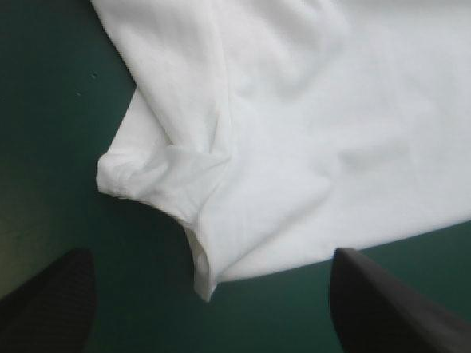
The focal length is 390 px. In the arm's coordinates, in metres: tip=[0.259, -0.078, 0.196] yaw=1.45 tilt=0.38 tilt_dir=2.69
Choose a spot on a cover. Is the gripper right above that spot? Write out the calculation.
Cover: at (176, 180)
Going straight down, the gripper lands at: (196, 235)
Offset right in the picture ≈ -0.008 m
Offset up in the picture ≈ 0.028 m
Picture right, in the arm's axes = (cos(yaw), sin(yaw)) = (cos(1.45), sin(1.45)) = (0.121, 0.993)
Picture up, in the arm's axes = (-sin(yaw), cos(yaw)) = (-0.993, 0.121)
Move = offset right × picture right + offset up × picture up = -0.008 × (0.121, 0.993) + 0.028 × (-0.993, 0.121) = (-0.029, -0.005) m
Goal = tip + move = (0.259, -0.078) + (-0.029, -0.005) = (0.230, -0.083) m
Length of the move = √((-0.029)² + (-0.005)²) = 0.029 m
Lined up (within 0.02 m)? 0.029 ≥ 0.02, so no
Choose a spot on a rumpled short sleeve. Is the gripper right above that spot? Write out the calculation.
Rumpled short sleeve: at (160, 171)
Going straight down, the gripper lands at: (196, 235)
Offset right in the picture ≈ -0.016 m
Offset up in the picture ≈ 0.032 m
Picture right, in the arm's axes = (cos(yaw), sin(yaw)) = (cos(1.45), sin(1.45)) = (0.121, 0.993)
Picture up, in the arm's axes = (-sin(yaw), cos(yaw)) = (-0.993, 0.121)
Move = offset right × picture right + offset up × picture up = -0.016 × (0.121, 0.993) + 0.032 × (-0.993, 0.121) = (-0.034, -0.012) m
Goal = tip + move = (0.259, -0.078) + (-0.034, -0.012) = (0.225, -0.090) m
Length of the move = √((-0.034)² + (-0.012)²) = 0.036 m
Lined up (within 0.02 m)? 0.036 ≥ 0.02, so no
